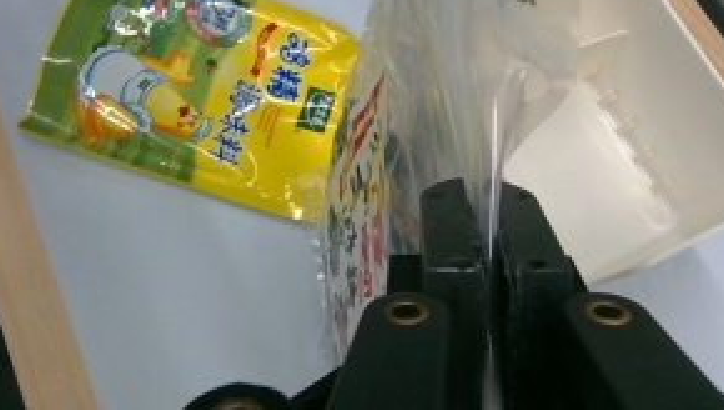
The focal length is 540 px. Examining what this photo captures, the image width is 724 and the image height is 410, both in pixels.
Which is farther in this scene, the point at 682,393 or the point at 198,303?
the point at 198,303

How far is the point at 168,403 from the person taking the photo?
30.3cm

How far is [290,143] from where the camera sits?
35.4 centimetres

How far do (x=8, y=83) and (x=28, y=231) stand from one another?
0.325 feet

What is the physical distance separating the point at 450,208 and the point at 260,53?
0.303 m

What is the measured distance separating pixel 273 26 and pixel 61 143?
0.147 metres

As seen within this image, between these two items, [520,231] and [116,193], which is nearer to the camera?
[520,231]

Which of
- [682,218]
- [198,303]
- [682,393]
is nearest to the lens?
[682,393]

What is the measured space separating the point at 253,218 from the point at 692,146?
29.0cm

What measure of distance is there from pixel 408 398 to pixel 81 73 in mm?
339

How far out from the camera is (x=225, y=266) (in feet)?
1.085

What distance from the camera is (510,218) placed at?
0.300ft

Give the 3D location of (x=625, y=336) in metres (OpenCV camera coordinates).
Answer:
(0.032, 0.016, 0.064)

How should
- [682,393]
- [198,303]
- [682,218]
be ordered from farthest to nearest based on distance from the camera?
[682,218] → [198,303] → [682,393]

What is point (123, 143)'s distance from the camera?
338mm

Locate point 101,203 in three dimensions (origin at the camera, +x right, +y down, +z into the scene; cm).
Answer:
(-15.1, -0.1, 33.6)

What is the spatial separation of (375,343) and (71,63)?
1.094ft

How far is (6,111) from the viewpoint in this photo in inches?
13.85

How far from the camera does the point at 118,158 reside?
0.338 metres

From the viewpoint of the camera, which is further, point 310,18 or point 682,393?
point 310,18

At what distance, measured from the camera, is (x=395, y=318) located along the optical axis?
0.070 metres

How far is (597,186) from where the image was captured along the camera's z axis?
0.370 m

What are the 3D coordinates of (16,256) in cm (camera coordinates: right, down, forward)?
(-18.9, 2.8, 32.2)
